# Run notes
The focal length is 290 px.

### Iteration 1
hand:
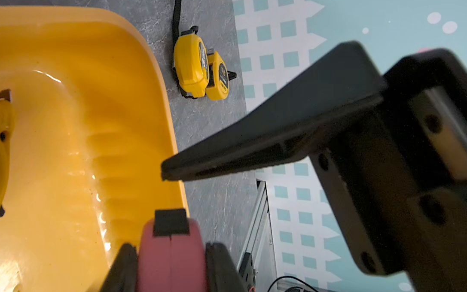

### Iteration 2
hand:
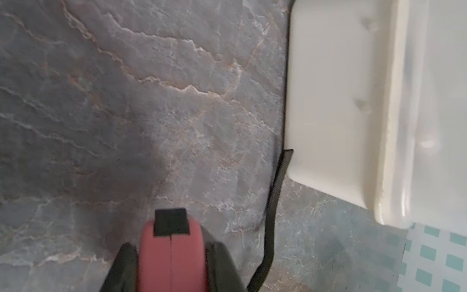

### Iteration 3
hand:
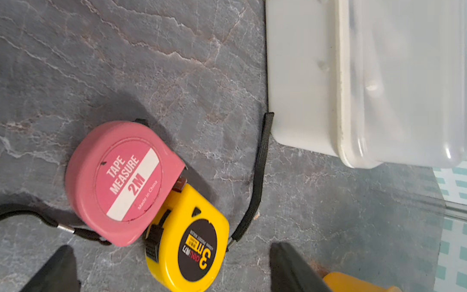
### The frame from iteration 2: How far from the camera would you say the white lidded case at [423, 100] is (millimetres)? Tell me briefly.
184 millimeters, roughly.

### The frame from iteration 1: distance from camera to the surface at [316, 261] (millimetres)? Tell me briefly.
It's about 791 millimeters away.

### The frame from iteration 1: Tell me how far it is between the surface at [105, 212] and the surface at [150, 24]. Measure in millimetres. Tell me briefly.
Approximately 172 millimeters.

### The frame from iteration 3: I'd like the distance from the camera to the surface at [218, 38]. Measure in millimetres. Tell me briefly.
It's 220 millimeters away.

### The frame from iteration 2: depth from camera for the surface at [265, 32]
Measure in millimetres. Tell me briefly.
Depth: 199 millimeters.

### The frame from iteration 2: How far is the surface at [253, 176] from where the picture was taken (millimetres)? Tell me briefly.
Close to 218 millimeters.

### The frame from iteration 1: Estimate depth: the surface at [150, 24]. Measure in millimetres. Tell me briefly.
267 millimeters.

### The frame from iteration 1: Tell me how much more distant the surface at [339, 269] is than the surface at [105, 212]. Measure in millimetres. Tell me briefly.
582 millimeters farther.

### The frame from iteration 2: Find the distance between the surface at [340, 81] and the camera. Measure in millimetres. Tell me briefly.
The camera is 204 millimeters from the surface at [340, 81].

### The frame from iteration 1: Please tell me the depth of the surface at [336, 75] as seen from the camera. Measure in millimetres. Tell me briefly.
The depth is 114 millimeters.

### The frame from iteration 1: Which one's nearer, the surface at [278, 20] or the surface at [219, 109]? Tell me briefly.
The surface at [219, 109] is nearer the lens.

